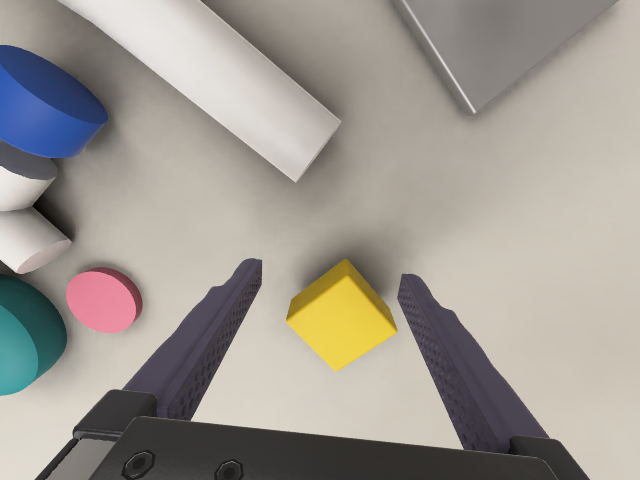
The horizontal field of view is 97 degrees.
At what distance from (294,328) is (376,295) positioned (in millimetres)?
58

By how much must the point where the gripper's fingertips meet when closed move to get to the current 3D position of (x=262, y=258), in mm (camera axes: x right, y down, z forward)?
(-48, -10, 37)

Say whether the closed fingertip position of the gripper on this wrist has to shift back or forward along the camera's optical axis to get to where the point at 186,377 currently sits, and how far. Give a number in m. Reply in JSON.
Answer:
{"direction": "back", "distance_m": 0.088}

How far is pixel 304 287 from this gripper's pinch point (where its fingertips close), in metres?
0.048

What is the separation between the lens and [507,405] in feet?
0.256

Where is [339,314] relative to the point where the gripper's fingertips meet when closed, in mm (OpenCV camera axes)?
(5, 22, 3)

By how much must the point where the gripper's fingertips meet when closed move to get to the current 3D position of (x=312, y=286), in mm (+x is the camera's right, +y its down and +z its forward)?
(-11, 8, 21)

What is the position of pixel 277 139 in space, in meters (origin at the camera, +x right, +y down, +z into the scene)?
(-0.021, -0.050, 0.140)

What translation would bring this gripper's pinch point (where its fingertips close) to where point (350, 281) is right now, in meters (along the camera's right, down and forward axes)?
(0.011, 0.001, -0.004)

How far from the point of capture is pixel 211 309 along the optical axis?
0.109 meters

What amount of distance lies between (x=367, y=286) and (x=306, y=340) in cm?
5.1

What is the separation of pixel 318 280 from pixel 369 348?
53mm

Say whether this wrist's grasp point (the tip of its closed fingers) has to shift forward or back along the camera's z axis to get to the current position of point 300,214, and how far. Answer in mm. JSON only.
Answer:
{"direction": "forward", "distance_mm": 26}

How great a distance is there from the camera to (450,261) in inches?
7.83

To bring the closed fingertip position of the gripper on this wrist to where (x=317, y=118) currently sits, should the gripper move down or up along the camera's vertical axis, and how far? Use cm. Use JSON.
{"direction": "up", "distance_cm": 8.3}

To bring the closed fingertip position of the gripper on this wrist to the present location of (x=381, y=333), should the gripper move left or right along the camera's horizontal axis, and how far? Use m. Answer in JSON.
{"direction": "right", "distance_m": 0.031}

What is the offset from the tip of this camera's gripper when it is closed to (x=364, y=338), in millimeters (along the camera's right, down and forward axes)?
(21, 38, 7)

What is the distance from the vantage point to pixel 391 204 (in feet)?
0.617

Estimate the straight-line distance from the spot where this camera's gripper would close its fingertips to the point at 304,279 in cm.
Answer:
4.5

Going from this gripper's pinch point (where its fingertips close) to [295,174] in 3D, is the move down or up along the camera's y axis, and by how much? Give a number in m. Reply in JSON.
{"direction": "up", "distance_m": 0.058}
